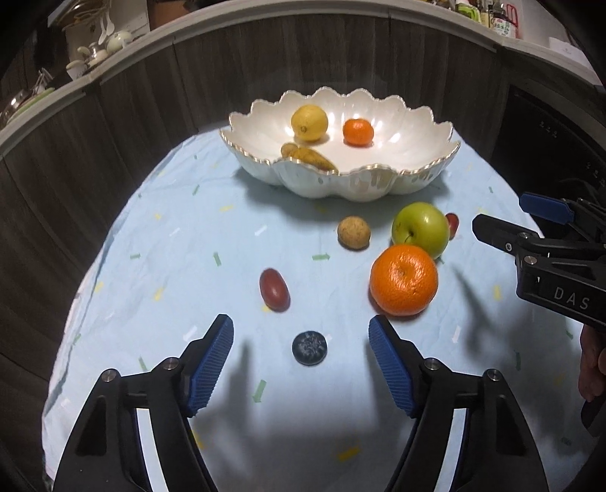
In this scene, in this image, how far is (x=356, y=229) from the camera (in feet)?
0.581

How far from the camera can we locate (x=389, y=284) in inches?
5.21

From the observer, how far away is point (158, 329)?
0.495ft

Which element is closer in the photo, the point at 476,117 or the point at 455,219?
the point at 455,219

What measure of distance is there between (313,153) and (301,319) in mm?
146

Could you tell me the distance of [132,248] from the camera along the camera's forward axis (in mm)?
208

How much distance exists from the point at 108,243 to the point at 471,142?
944 mm

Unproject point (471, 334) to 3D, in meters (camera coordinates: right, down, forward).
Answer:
(0.124, 0.056, 0.129)

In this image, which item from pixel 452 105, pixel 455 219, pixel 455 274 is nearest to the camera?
pixel 455 274

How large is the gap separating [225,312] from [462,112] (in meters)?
0.800

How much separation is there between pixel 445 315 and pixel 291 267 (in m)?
0.124

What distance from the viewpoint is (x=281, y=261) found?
0.187 metres

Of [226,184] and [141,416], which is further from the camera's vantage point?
[226,184]

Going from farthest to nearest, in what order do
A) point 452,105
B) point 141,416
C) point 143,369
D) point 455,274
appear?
1. point 452,105
2. point 455,274
3. point 143,369
4. point 141,416

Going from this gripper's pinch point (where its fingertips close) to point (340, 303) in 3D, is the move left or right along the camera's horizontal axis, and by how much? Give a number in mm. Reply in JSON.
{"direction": "right", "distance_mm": 28}

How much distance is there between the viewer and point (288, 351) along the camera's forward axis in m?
0.139

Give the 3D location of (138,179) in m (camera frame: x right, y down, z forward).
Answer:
(-0.668, -0.322, 0.751)

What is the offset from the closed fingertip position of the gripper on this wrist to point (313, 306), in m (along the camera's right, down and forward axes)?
(0.009, -0.001, 0.028)

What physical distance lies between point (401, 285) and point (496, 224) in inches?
2.91

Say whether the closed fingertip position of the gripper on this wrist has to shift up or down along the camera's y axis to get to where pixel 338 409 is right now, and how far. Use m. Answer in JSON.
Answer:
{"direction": "down", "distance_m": 0.053}

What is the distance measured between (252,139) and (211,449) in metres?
0.324

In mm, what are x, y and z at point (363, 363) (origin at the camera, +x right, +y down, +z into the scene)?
(39, 65, 130)

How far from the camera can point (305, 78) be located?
0.487m

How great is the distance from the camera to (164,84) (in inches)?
18.36

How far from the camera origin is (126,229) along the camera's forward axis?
0.228 meters

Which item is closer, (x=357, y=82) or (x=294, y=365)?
(x=294, y=365)

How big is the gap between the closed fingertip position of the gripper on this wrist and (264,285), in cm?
3.9
